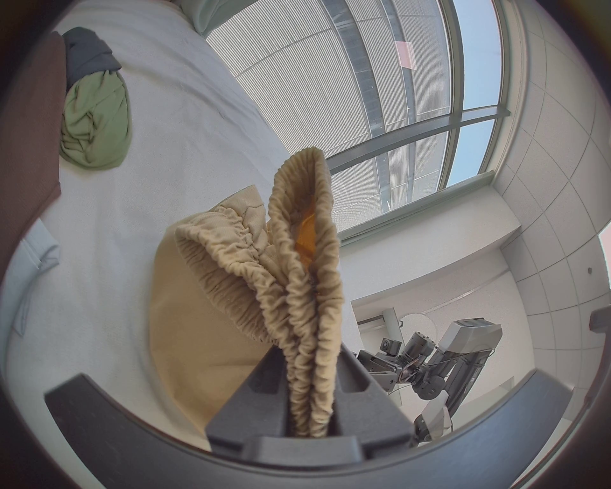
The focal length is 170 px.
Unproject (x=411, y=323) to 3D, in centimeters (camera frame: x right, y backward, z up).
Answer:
(158.4, -204.7, -117.2)

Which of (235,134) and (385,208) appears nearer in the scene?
(235,134)

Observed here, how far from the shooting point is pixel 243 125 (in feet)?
1.59

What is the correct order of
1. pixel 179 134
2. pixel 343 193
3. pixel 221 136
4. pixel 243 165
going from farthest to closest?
pixel 343 193
pixel 243 165
pixel 221 136
pixel 179 134

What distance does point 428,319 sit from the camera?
6.425ft

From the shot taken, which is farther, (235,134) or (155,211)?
(235,134)

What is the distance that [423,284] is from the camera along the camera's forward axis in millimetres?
2072

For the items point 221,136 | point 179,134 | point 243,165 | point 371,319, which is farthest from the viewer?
point 371,319

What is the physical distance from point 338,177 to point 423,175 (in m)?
1.10

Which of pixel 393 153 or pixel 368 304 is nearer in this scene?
pixel 393 153

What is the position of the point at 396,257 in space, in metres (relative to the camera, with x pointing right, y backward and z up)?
(1.124, -1.875, -0.157)

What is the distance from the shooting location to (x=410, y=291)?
2142mm

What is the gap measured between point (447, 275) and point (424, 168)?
62.96 inches

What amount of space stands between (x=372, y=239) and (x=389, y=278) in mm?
544

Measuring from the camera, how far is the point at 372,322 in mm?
2181

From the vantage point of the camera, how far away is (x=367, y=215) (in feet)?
6.49

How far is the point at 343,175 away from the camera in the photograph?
1.47 meters

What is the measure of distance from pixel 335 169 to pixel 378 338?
7.768 ft

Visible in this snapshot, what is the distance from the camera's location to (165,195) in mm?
171

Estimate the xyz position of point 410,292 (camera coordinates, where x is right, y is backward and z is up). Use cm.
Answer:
(156.6, -214.0, -71.0)

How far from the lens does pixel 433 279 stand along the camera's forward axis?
1996 mm

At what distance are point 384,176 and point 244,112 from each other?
1483 mm

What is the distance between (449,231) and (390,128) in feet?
4.67
